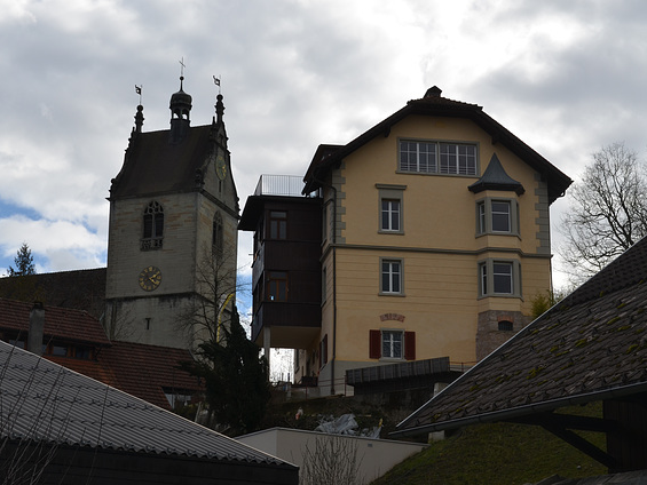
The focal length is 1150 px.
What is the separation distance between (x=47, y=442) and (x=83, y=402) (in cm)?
379

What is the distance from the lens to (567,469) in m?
24.3

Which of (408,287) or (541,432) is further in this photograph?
(408,287)

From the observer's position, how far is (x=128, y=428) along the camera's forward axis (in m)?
17.3

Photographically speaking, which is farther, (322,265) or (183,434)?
(322,265)

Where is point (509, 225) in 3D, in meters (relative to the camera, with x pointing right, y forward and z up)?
(7.13, 44.12, 0.64)

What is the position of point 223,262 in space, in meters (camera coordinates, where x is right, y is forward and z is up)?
(-6.90, 79.41, -1.39)

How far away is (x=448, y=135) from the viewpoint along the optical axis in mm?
45017

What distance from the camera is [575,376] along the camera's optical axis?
37.8ft

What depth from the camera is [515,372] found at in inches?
525

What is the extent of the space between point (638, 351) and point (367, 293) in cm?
3226

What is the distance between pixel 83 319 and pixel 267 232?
8.02m

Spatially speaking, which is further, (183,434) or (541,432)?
(541,432)

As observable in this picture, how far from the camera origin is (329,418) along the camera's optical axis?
1377 inches

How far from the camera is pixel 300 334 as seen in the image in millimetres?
46997

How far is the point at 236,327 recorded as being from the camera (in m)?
33.6

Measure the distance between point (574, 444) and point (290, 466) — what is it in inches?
236

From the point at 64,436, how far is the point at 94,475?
0.68 m

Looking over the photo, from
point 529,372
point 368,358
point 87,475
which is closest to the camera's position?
point 529,372

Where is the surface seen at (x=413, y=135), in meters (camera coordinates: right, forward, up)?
(3.54, 44.89, 4.19)

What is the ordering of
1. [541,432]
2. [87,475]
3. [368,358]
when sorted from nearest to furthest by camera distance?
[87,475] < [541,432] < [368,358]

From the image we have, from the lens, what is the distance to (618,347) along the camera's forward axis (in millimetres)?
11706

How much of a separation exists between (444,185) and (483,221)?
2041mm
